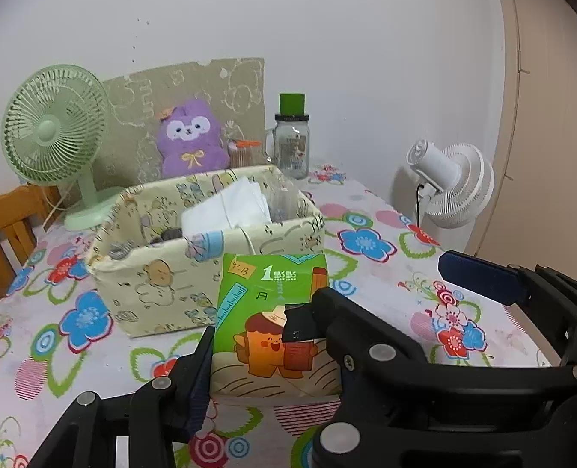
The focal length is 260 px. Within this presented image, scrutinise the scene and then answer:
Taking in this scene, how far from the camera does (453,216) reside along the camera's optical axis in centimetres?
65.5

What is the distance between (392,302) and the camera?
26.0 cm

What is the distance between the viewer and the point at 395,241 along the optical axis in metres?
0.364

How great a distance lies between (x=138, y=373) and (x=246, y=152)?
48.5 centimetres

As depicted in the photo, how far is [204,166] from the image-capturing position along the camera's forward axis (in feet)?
1.598

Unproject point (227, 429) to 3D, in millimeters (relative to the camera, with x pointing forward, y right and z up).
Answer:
(147, -43, -139)

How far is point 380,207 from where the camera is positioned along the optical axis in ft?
1.512

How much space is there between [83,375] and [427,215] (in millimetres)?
878

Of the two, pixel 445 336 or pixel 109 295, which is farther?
pixel 445 336

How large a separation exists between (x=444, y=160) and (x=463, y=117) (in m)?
0.395

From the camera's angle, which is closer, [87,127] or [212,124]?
[87,127]

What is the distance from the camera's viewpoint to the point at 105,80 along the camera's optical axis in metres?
0.418

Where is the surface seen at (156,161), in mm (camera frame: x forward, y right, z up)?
(568, -315, 185)

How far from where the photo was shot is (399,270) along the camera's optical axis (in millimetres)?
307

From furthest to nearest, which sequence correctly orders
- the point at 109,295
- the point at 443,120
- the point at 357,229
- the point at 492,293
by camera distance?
the point at 443,120
the point at 357,229
the point at 109,295
the point at 492,293

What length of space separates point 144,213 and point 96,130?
0.206 metres

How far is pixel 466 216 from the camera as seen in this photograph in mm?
632

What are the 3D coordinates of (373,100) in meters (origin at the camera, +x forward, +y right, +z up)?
(0.675, 0.250, 0.398)

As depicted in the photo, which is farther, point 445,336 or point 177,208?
point 177,208

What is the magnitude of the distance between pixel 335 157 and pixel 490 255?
3.150 feet

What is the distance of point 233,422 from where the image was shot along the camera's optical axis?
0.152 meters

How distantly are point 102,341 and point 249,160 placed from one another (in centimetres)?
47.5

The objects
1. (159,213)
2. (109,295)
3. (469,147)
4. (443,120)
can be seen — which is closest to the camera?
(109,295)
